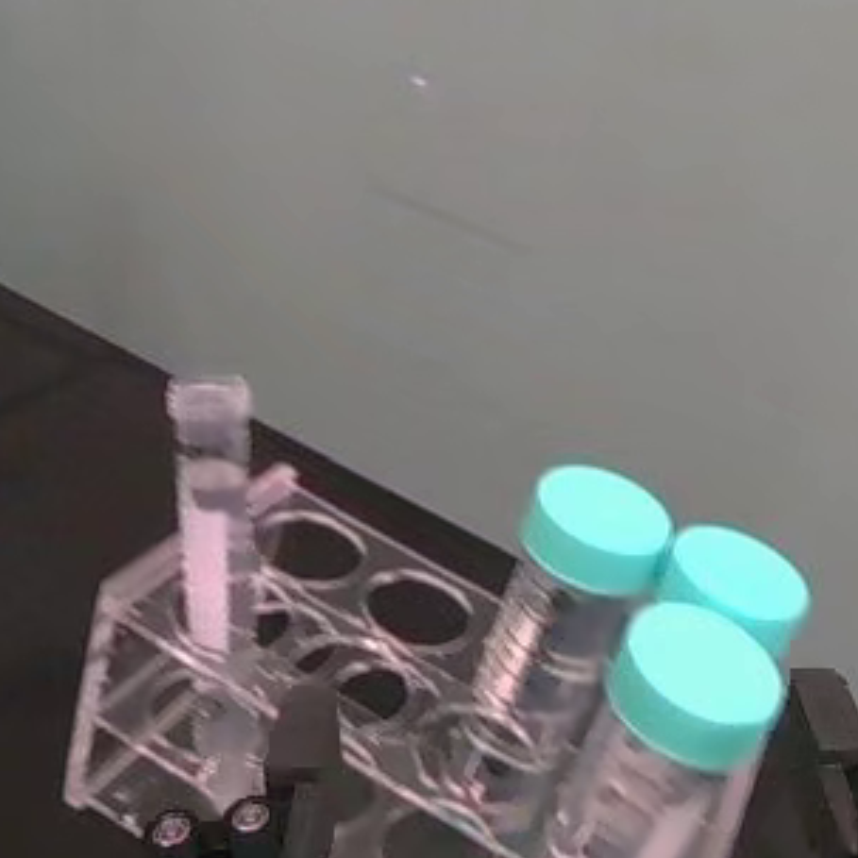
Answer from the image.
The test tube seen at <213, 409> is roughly 0.6 in across.
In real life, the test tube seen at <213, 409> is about 2.8 in long.
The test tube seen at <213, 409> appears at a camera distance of 10.1 in.
